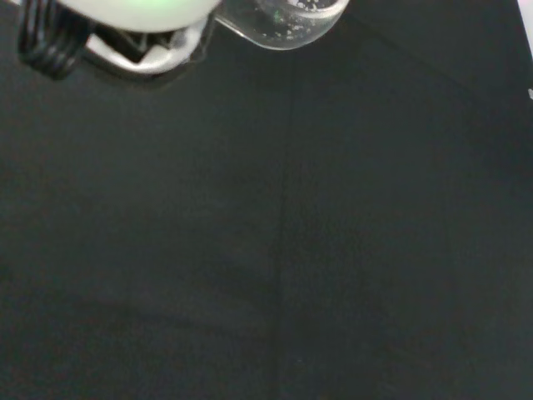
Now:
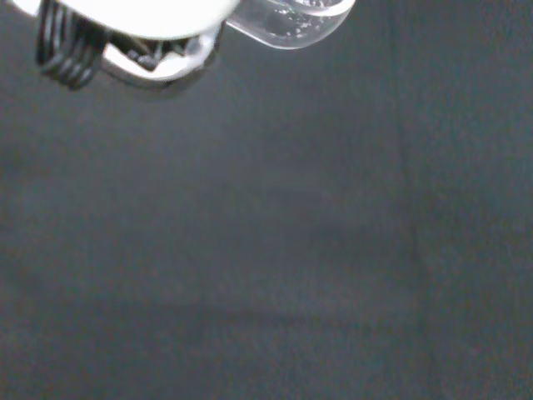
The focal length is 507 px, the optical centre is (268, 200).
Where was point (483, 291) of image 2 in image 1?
[316, 318]
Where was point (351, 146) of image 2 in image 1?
[245, 203]
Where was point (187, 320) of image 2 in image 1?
[114, 317]
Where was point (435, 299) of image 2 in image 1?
[284, 320]
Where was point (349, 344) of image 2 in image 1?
[224, 345]
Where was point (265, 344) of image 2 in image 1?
[166, 340]
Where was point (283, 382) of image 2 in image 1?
[176, 367]
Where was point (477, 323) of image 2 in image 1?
[309, 339]
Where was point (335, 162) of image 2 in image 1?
[232, 213]
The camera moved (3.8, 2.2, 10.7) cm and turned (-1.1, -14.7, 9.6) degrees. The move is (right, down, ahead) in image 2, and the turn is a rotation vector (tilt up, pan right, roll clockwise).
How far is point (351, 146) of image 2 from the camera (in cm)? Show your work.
In image 1: (245, 203)
Lens distortion: small
Without the rotation = (245, 203) rotated by (1.1, 14.7, -9.6) degrees = (376, 186)
Parallax in y = 186 - 146 = 40 px
Pixels from centre = 186 - 200 = -14 px
Depth = (focal length * move down - pixels from centre * move ahead) / parallax = (507 * 2.2 - (-14) * 10.7) / 40 = (1115.4 - (-149.8)) / 40 = 1265.2 / 40 = 31.6 cm
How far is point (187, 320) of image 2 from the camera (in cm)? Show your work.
In image 1: (114, 317)
Lens distortion: small
Without the rotation = (114, 317) rotated by (1.1, 14.7, -9.6) degrees = (268, 315)
Parallax in x = 268 - 187 = 81 px
Pixels from centre = 268 - 268 = 0 px
Depth = (focal length * move right - pixels from centre * move ahead) / parallax = (507 * 3.8 - 0 * 10.7) / 81 = (1926.6 - 0) / 81 = 1926.6 / 81 = 23.8 cm
